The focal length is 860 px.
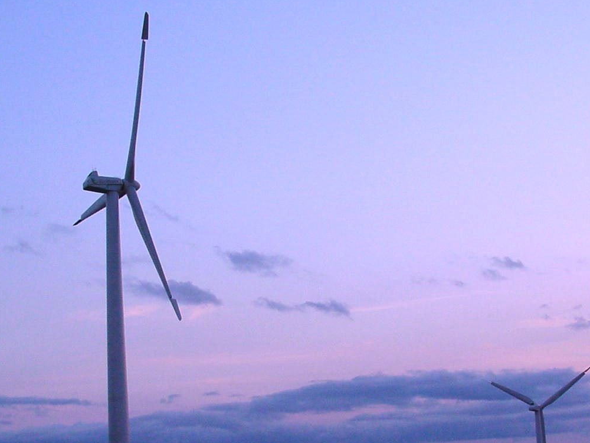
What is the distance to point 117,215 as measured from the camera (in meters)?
40.4

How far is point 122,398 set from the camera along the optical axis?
3635cm

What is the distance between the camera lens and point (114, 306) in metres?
37.7

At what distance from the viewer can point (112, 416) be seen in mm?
36183

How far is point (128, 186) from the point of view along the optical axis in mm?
41794

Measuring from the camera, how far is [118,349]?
37004mm

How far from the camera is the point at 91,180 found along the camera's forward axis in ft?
137

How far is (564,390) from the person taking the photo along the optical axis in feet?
196

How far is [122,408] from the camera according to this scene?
36202mm
